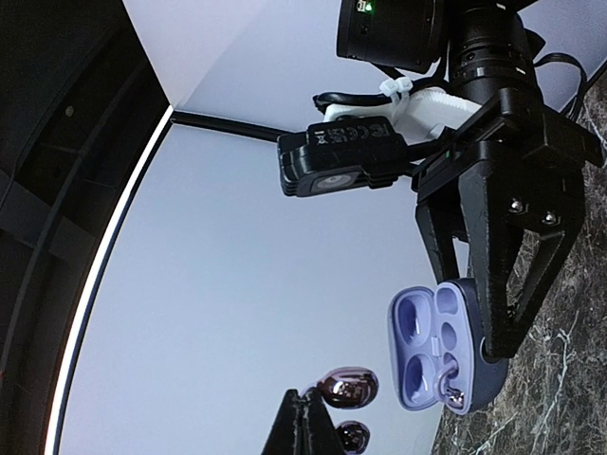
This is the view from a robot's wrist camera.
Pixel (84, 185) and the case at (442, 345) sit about 287.3cm from each other.
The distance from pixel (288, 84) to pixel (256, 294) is 51.9cm.
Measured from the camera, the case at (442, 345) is 13.2cm away.
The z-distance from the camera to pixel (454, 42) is 15.4cm.
